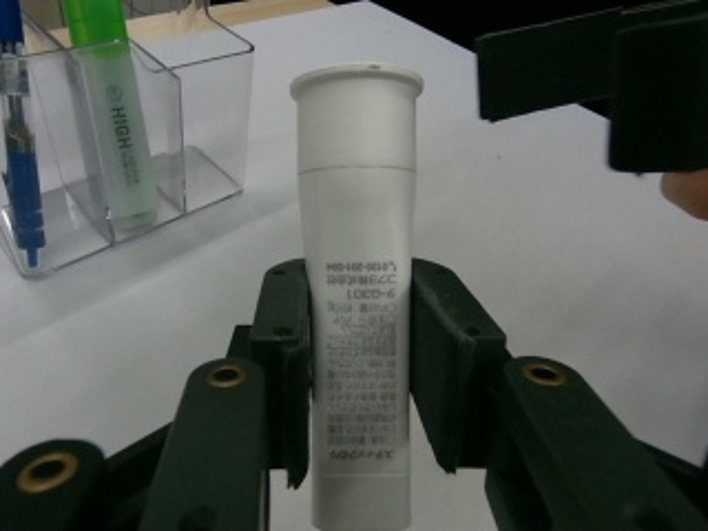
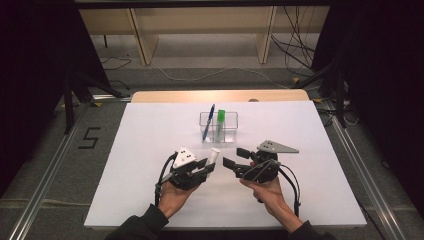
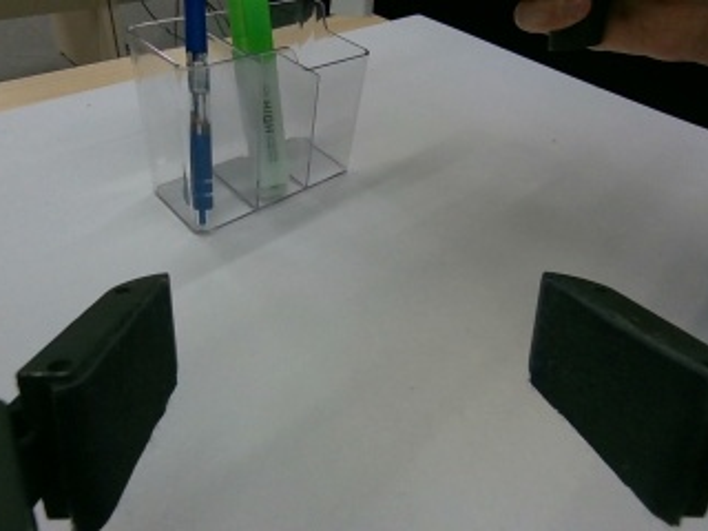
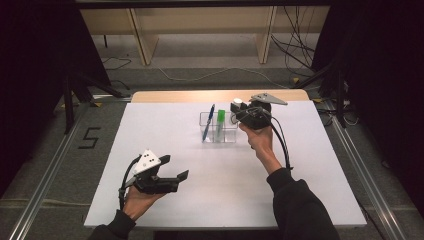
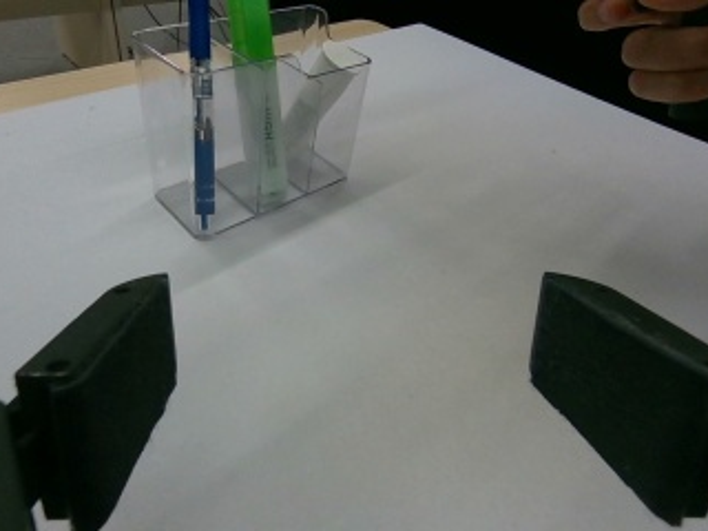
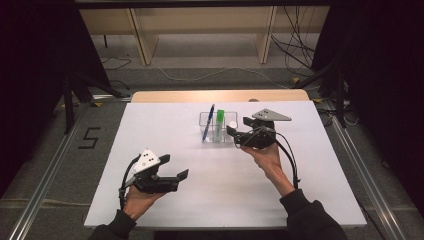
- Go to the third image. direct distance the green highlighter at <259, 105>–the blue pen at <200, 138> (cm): 3.7
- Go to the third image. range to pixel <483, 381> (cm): 23.8
